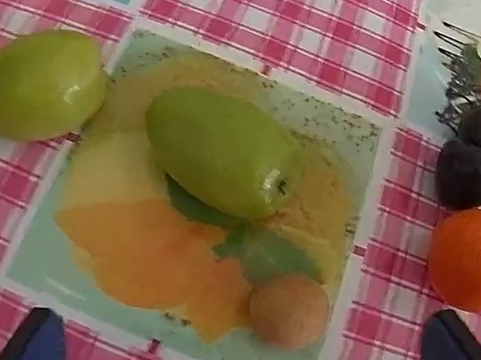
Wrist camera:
I'm curious how wide the small brown fruit at [288, 311] is. Round it. Spell it out. -> One inch.
Say the depth of the small brown fruit at [288, 311]. Round it. Spell it out. -> Six inches.
Give me the direct distance from the small brown fruit at [288, 311] to the orange at [480, 258]. Round it. Spell it out. -> Three inches.
